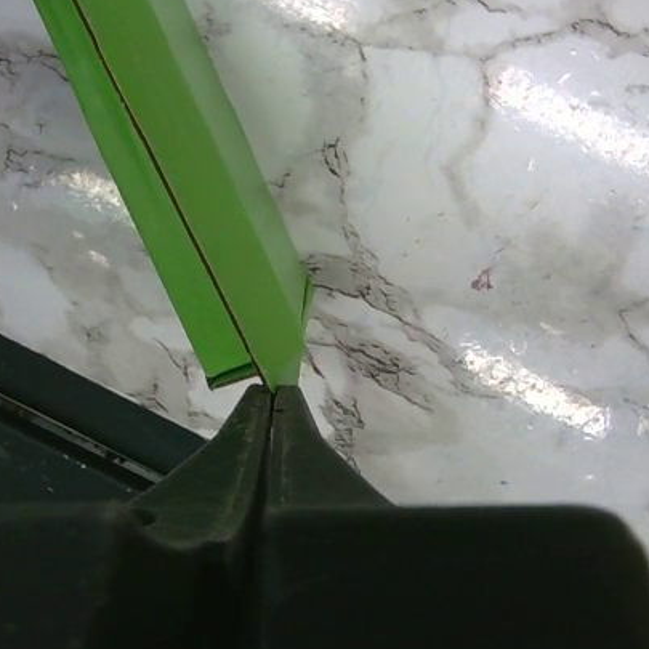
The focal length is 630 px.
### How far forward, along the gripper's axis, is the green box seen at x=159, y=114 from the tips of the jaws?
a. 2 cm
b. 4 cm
b

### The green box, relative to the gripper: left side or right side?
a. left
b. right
a

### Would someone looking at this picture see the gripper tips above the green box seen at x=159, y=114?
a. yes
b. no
b

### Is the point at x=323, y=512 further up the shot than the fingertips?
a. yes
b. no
b

